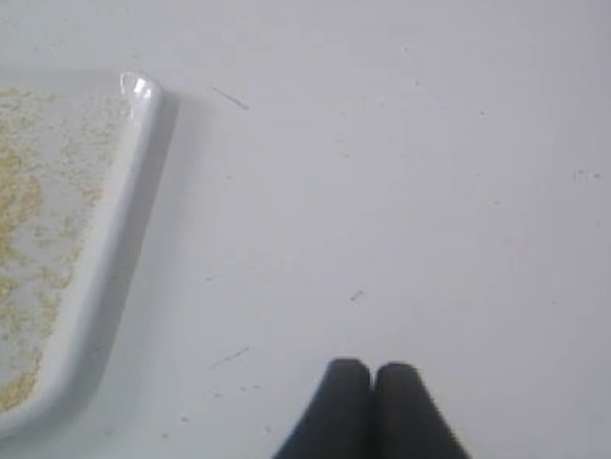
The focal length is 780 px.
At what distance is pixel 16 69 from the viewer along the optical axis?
48.0 centimetres

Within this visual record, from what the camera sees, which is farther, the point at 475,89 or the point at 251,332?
the point at 475,89

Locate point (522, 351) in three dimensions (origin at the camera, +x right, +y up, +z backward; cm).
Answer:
(8.8, -5.0, -31.3)

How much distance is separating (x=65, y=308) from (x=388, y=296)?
132mm

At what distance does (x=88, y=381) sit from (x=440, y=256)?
15.9cm

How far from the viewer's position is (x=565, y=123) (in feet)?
1.483

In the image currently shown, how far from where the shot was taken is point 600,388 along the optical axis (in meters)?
0.299

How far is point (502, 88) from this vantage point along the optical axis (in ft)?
1.587

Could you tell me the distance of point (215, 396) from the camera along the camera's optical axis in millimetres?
296

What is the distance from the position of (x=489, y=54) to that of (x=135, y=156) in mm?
250

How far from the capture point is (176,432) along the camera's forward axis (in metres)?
0.284

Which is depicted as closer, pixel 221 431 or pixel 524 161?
pixel 221 431

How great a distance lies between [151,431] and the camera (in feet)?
0.934

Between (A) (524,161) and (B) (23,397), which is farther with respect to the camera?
(A) (524,161)

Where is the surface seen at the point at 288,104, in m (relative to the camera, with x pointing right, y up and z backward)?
(-0.010, 0.074, -0.461)

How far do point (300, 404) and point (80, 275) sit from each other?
115mm

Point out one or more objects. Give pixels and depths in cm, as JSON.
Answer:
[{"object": "tray", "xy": [129, 197], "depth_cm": 38.5}]

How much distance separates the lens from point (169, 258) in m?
0.355
